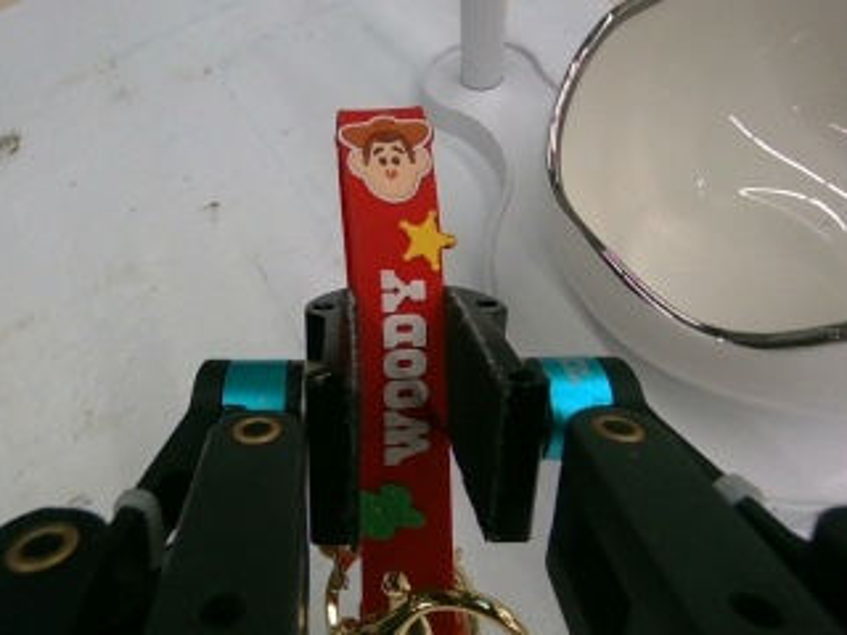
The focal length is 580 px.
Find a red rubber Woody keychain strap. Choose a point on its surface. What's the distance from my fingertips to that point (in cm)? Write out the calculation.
Where the fingertips would meet: at (386, 350), depth ≈ 11.2 cm
Red rubber Woody keychain strap: at (398, 242), depth ≈ 10.8 cm
Forward = object depth − fingertip depth = 10.8 − 11.2 = -0.4 cm
Right of the fingertips ≈ 0.2 cm
Down from the fingertips ≈ -2.0 cm
Total distance = √(forward² + right² + down²) = √((-0.4)² + 0.2² + (-2.0)²) = 2.0 cm
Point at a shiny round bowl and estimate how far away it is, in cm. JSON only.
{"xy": [726, 136], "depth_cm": 19.4}
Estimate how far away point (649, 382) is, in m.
0.186
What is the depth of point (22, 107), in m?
0.360
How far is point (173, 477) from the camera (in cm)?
7.2
